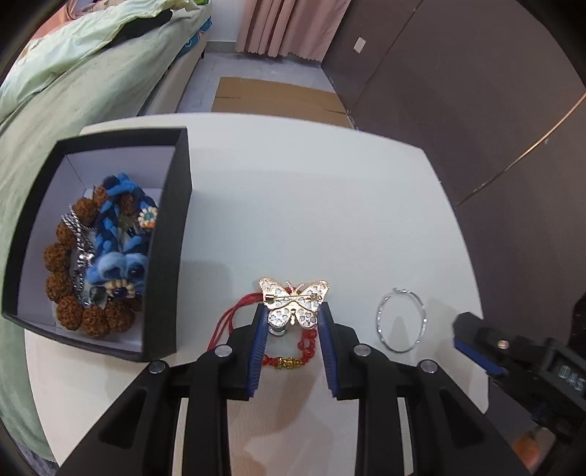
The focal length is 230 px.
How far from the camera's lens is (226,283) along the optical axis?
0.442ft

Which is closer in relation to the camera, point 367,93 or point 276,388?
point 276,388

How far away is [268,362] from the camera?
0.401ft

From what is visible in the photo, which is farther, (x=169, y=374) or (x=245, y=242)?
(x=245, y=242)

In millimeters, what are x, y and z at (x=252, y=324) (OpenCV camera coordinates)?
(-19, 34, 100)

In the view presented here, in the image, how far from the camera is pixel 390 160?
0.753ft

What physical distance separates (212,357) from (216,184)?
0.412ft

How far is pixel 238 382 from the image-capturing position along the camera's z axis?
67 millimetres

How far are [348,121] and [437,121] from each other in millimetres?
562

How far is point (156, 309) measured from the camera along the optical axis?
7.9cm

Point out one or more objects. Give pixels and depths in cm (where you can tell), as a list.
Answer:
- white table [311,205]: 17.4 cm
- green cover [77,69]
- silver hoop [402,319]
- red beaded bracelet [293,361]
- dark wall [476,92]
- gold butterfly brooch [293,302]: 13.2 cm

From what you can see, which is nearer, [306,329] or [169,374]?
[169,374]

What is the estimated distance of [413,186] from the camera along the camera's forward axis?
0.223 m

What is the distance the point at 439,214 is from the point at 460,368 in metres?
0.173

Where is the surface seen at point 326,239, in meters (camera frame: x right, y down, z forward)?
(0.025, -0.009, 0.166)

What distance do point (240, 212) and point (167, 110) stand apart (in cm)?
63.7

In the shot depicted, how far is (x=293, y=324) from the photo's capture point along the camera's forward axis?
0.448 feet

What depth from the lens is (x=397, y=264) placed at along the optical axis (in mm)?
176
